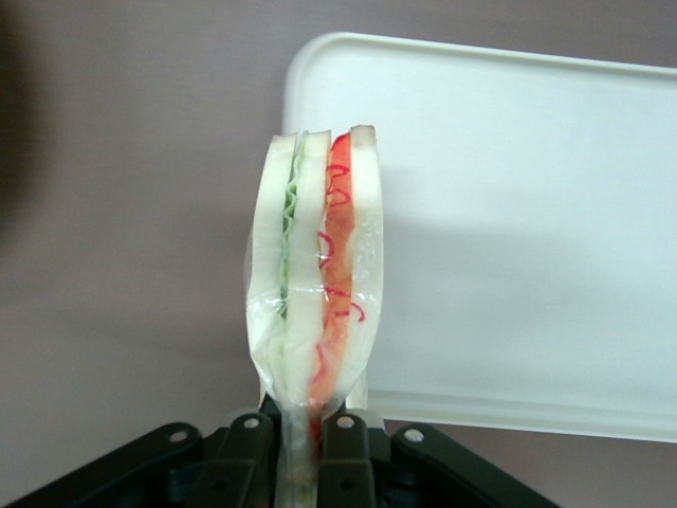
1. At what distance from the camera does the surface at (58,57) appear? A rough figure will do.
approximately 26 cm
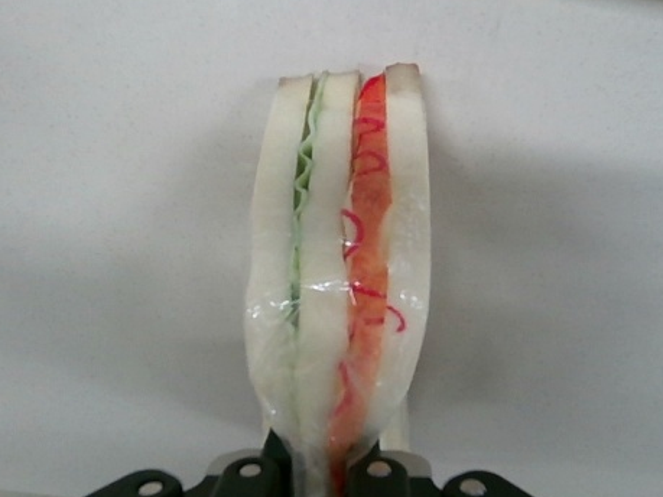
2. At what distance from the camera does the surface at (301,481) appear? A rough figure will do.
approximately 13 cm
